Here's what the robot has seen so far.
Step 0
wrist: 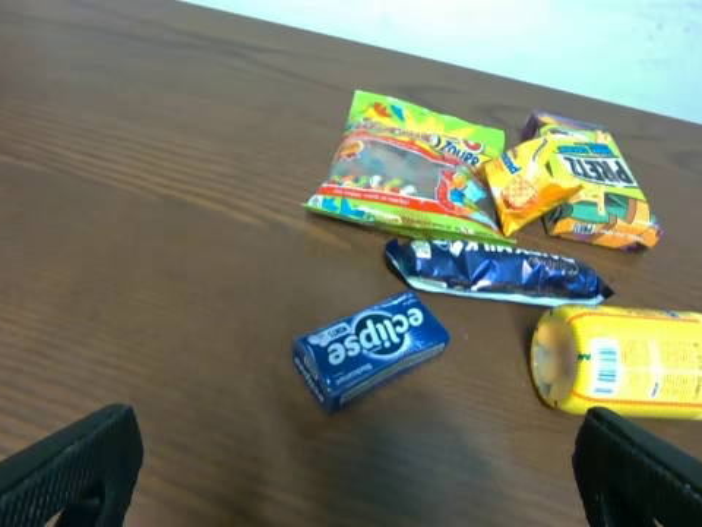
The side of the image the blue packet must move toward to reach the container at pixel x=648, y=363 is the right.
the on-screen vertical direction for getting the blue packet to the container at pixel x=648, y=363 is down
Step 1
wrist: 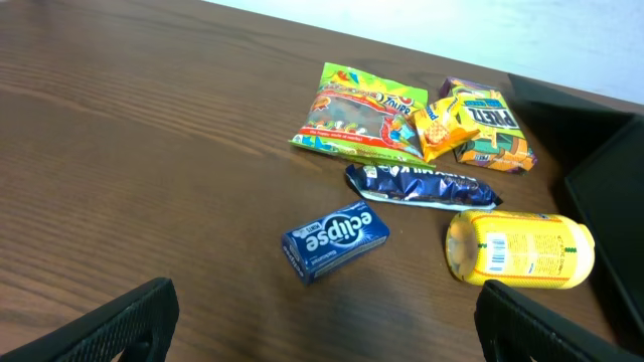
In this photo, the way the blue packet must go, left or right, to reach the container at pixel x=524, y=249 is right.
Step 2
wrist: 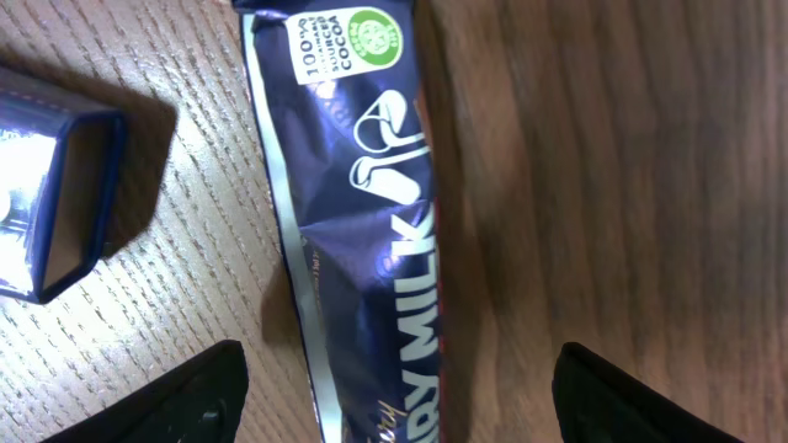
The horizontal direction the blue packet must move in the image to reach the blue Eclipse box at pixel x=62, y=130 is left.
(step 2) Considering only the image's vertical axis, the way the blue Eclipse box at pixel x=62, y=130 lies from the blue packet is down.
